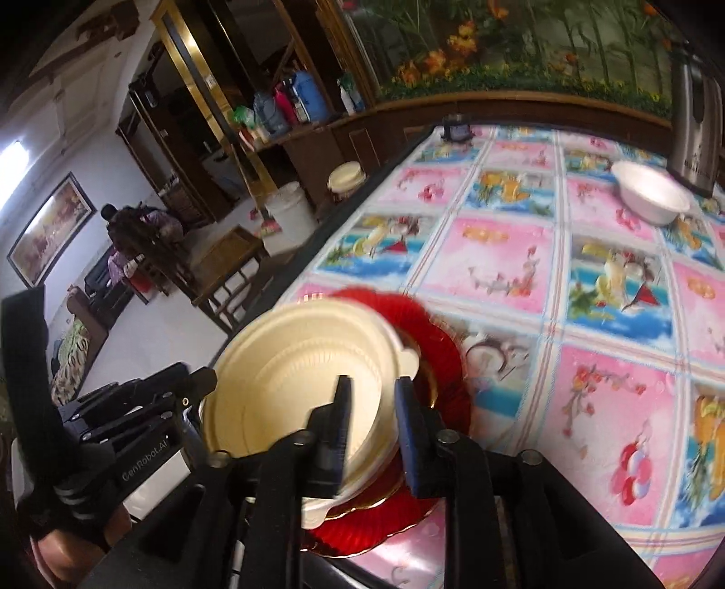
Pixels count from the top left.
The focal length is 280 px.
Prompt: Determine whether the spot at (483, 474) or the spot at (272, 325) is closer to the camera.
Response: The spot at (483, 474).

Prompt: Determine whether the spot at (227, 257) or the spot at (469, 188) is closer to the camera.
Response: The spot at (469, 188).

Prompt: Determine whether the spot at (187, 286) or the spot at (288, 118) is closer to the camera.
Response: The spot at (187, 286).

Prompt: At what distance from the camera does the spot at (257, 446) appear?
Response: About 170 mm.

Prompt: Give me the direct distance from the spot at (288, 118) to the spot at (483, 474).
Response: About 2052 mm.

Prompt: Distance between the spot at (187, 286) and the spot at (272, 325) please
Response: About 1088 mm.

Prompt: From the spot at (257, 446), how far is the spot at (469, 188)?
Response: About 402 mm.

